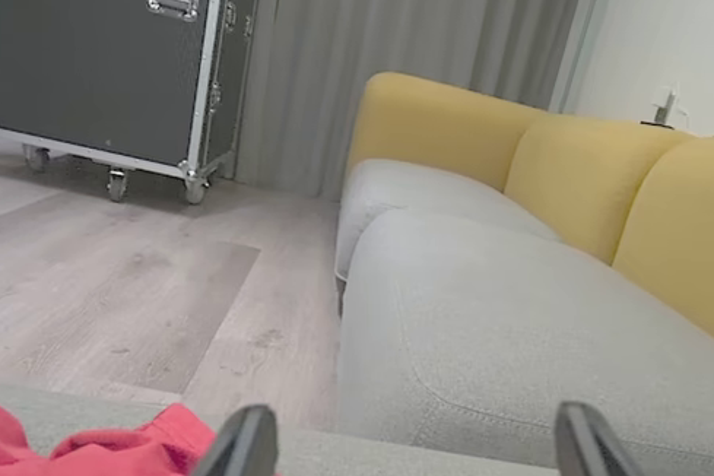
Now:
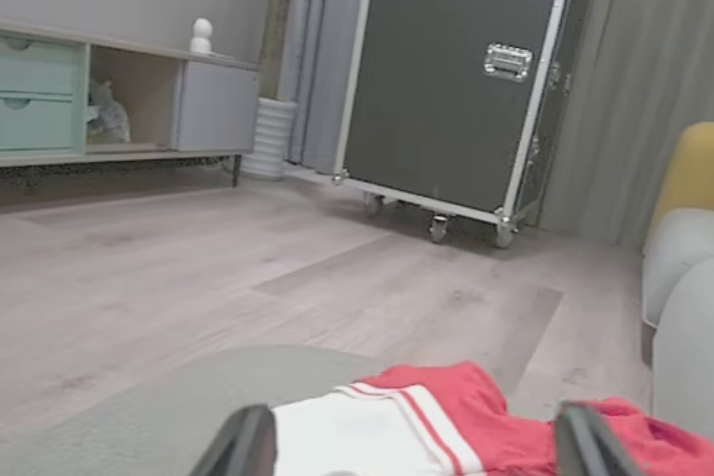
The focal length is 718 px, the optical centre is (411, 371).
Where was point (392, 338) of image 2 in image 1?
[52, 315]
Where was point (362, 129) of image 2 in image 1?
[6, 71]
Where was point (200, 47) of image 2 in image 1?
out of view
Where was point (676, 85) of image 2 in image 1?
[359, 33]
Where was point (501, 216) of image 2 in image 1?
[187, 170]
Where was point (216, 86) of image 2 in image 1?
out of view
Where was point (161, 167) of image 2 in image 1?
out of view
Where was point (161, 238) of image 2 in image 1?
out of view
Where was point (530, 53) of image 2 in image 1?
out of view
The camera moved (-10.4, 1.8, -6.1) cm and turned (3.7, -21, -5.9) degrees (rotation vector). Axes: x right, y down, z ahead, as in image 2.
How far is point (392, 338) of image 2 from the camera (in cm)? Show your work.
Same point in image 1: (52, 315)
Lens distortion: small
With the camera's turn undone = (52, 315) rotated by (-3.7, 21, 5.9) degrees = (346, 345)
Shift in x = 346 - 392 = -46 px
Pixels from centre = 346 - 411 = -65 px
Depth = (focal length · move right - pixels from centre · move ahead) / shift = (718 · (-10.4) - (-65) · (-6.1)) / (-46) = (-7467.2 - 396.5) / (-46) = -7863.7 / (-46) = 170.9 cm
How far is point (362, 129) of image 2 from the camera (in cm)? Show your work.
Same point in image 1: (6, 71)
Lens distortion: too large to triangulate
Depth ≈ 270.2 cm
